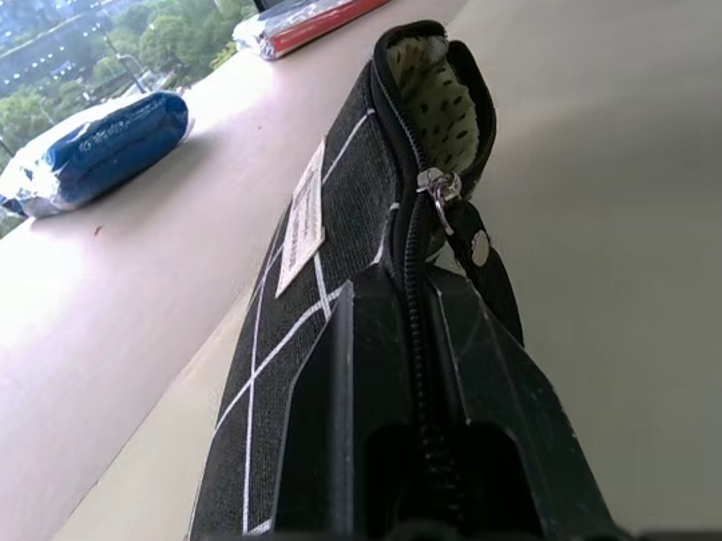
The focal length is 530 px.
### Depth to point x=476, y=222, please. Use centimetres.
11.2

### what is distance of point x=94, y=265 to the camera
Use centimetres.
34.2

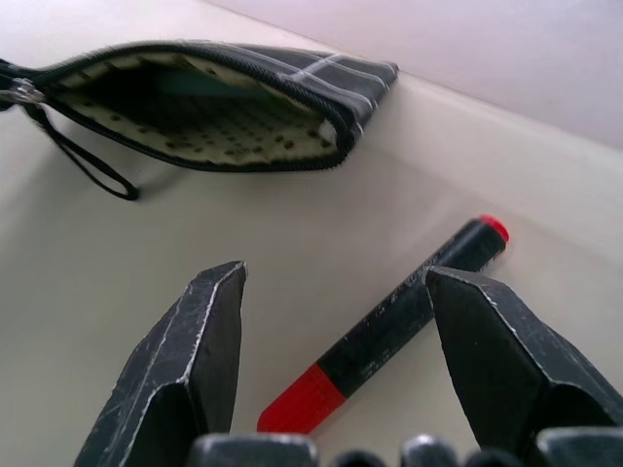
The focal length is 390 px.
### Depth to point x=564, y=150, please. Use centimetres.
17.7

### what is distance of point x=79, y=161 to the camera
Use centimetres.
22.1

